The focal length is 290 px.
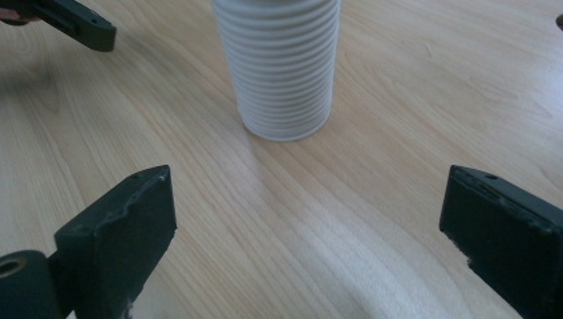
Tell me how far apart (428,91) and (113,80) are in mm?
283

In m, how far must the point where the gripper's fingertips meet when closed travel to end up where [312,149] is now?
0.099

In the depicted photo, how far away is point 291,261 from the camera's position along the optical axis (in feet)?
0.548

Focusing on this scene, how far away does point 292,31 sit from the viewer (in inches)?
5.62

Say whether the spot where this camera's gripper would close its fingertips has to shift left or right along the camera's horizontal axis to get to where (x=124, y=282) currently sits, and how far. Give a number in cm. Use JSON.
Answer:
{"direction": "left", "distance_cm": 4.4}

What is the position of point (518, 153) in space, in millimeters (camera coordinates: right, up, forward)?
(161, 4, 194)

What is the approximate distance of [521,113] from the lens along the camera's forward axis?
0.213 metres

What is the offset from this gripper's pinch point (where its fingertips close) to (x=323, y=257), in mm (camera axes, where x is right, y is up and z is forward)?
(16, -50, 54)

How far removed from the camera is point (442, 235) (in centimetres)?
16.8

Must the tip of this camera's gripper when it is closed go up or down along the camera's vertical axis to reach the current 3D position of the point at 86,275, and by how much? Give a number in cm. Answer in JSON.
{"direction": "down", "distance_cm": 1.7}

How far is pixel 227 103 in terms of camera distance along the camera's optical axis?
243 mm

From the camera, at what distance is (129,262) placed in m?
0.067

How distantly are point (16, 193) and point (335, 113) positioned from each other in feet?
0.800

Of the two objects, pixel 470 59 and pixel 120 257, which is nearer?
pixel 120 257

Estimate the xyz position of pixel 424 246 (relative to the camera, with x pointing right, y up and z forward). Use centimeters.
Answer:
(8.3, -5.0, 16.6)

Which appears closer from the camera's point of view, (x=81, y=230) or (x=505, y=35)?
(x=81, y=230)

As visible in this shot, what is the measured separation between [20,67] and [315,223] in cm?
34.3

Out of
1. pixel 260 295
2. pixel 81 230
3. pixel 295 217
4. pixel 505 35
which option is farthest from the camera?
pixel 505 35

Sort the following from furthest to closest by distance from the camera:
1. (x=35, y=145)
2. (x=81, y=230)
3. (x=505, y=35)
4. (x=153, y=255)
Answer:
(x=505, y=35) → (x=35, y=145) → (x=153, y=255) → (x=81, y=230)

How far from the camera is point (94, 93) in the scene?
265 mm

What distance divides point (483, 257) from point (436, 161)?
0.134 metres

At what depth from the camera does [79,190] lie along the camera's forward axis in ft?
0.675

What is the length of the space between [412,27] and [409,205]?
196 mm

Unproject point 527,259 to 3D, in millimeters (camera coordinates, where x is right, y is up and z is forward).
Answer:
(55, -22, 63)

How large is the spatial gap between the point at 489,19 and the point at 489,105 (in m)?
0.122

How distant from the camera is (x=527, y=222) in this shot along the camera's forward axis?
0.063 metres

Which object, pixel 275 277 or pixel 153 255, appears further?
pixel 275 277
